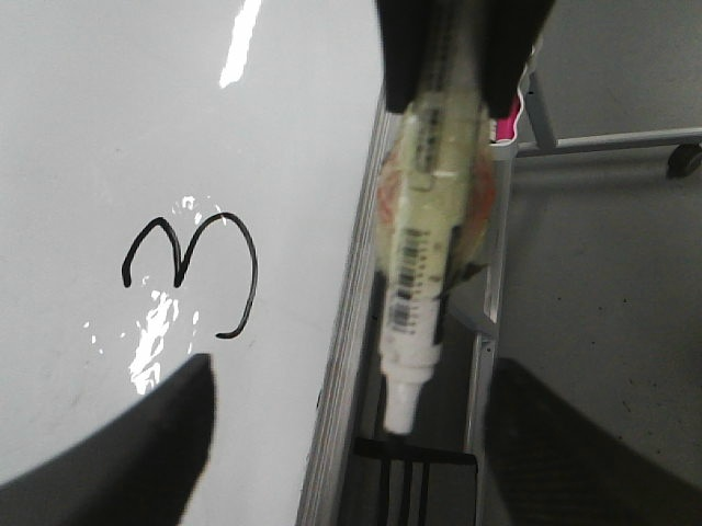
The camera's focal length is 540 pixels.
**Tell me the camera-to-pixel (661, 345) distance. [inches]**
37.7 inches.

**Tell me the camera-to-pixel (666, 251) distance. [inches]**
40.2 inches.

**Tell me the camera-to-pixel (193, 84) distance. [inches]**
11.6 inches.

